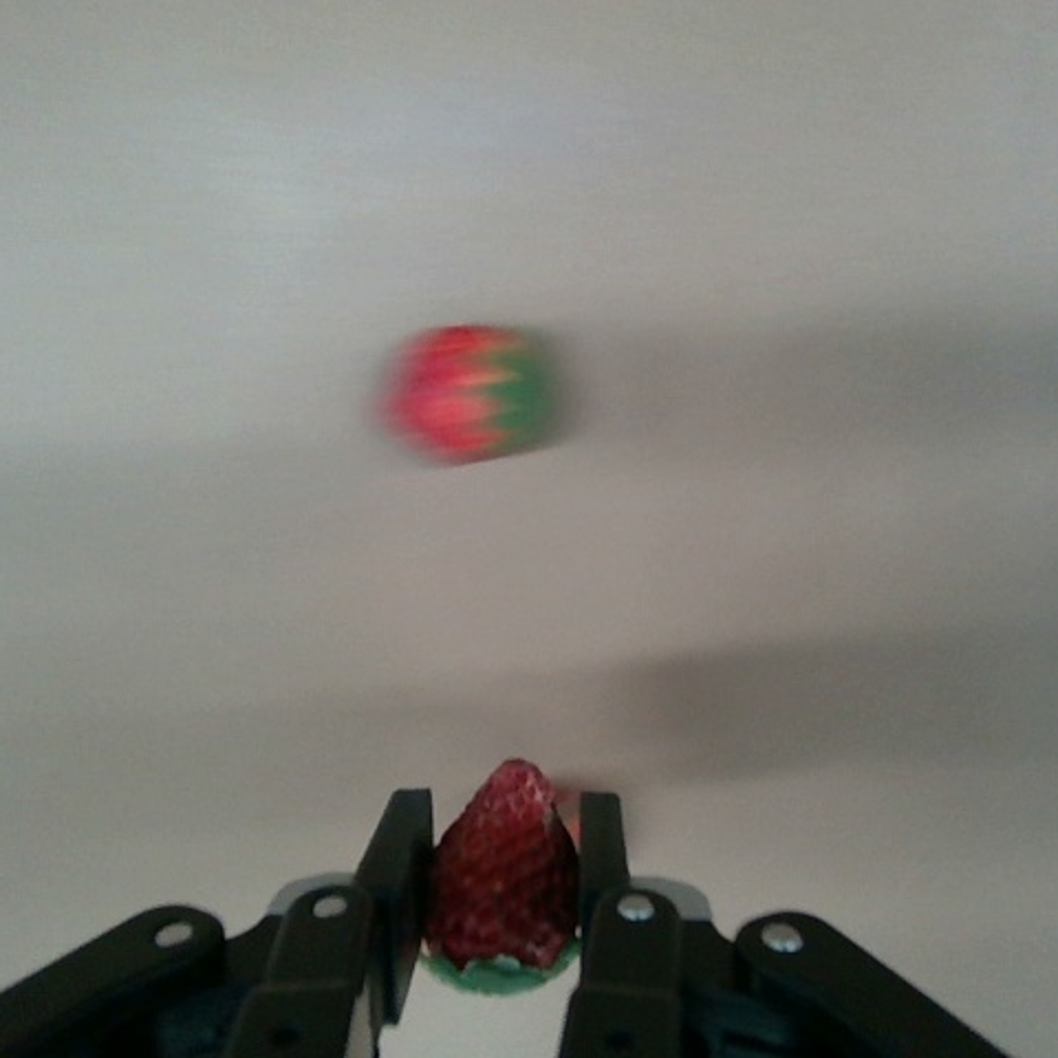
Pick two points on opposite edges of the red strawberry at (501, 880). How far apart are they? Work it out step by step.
Actual size ≈ 3.7 cm
Edge pixels: (501, 763), (501, 992)
Size in pixels = 992 − 763 = 229 px
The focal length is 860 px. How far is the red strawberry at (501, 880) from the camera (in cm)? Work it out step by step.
Depth = focal length × actual size / size in pixels = 860 × 3.7 / 229 = 13.9 cm
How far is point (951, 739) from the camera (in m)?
0.221
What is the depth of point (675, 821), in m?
0.235
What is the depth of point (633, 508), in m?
0.211
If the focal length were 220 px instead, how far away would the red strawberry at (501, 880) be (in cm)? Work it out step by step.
Depth = focal length × actual size / size in pixels = 220 × 3.7 / 229 = 3.6 cm
